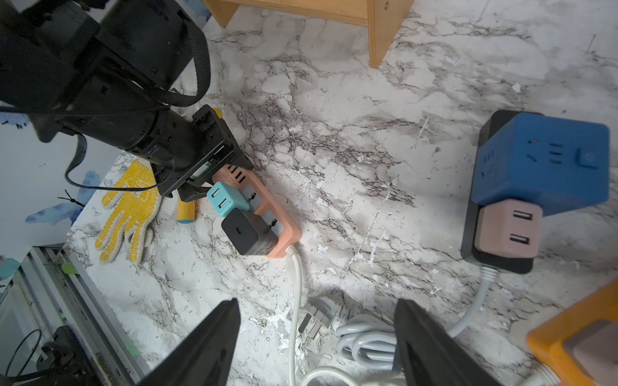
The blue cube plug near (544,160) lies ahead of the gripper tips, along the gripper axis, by 96 mm.
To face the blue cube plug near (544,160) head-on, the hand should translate 177 mm right and 34 mm up.
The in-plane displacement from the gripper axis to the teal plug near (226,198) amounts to 96 mm left and 27 mm down.
